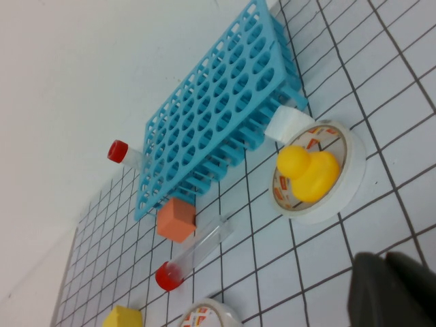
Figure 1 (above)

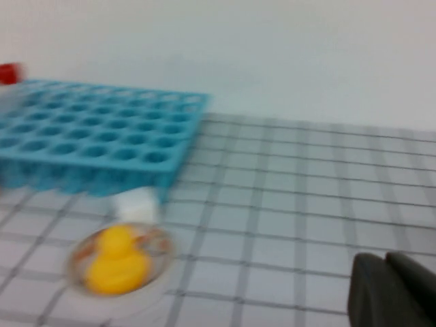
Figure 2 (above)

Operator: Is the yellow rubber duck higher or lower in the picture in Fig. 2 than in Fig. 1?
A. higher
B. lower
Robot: B
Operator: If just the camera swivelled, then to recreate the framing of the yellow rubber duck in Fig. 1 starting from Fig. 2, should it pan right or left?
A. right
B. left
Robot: B
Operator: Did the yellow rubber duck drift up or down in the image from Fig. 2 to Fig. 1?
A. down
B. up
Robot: B
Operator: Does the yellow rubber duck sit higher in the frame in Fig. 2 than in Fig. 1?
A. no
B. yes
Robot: A
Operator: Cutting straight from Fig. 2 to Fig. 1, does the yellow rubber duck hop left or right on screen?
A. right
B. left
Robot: A
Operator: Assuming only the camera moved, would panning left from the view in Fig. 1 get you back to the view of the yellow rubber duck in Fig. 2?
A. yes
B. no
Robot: B
